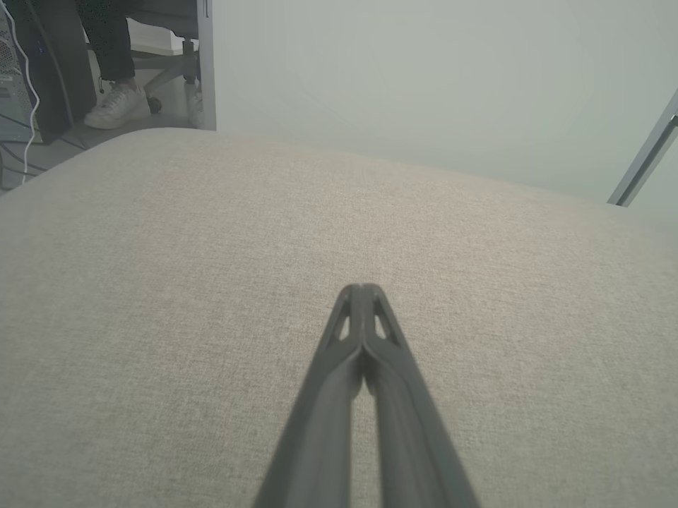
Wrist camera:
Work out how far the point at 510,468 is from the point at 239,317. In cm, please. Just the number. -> 17.5
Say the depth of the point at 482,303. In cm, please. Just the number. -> 24.9
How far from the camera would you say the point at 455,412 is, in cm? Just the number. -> 18.6
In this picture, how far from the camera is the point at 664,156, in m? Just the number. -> 0.738
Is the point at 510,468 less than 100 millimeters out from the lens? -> nope
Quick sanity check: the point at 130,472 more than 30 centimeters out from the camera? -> nope
